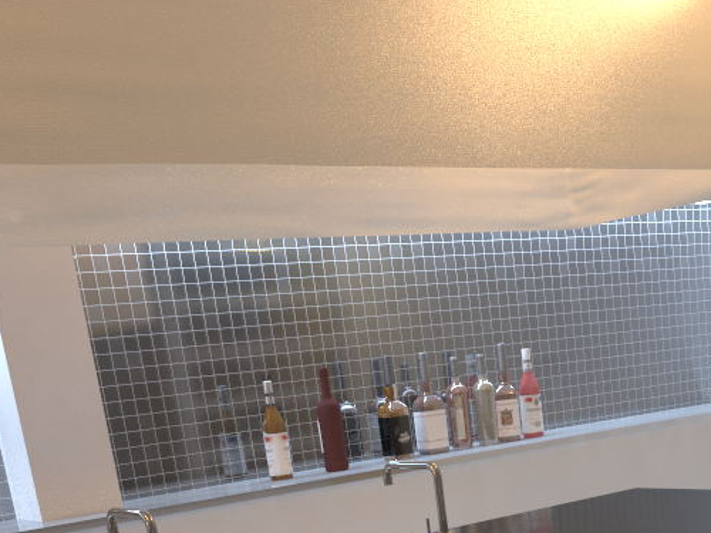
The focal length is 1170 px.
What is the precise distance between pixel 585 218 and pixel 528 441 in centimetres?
74

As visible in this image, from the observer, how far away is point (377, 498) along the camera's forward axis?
2.11m

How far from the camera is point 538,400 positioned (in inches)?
96.9

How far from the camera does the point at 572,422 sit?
8.72 feet

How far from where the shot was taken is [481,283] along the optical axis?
256cm

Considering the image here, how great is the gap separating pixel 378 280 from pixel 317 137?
1412mm

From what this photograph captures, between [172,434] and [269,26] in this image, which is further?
[172,434]

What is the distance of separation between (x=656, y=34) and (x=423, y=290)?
1.28 metres

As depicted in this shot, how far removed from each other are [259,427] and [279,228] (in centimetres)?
82

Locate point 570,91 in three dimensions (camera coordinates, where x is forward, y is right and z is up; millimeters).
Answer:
(1170, 196, 149)

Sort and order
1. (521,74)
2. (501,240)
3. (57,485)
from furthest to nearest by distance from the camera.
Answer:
(501,240) → (57,485) → (521,74)

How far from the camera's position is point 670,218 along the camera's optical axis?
2889 mm

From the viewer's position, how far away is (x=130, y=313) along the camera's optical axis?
7.04ft

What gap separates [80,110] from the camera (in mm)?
917

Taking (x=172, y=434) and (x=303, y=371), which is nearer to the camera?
(x=172, y=434)

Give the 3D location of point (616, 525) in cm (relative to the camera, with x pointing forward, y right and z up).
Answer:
(145, 32, -30)

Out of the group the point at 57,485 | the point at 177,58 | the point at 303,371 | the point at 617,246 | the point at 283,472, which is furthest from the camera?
the point at 617,246

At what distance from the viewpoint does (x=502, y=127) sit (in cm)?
112

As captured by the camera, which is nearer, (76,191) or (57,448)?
(76,191)

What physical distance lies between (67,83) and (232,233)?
21.8 inches

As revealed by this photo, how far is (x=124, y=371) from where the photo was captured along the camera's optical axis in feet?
6.96

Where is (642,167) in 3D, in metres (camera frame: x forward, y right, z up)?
(1.21, 0.28, 0.09)

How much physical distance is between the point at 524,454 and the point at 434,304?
1.20 feet
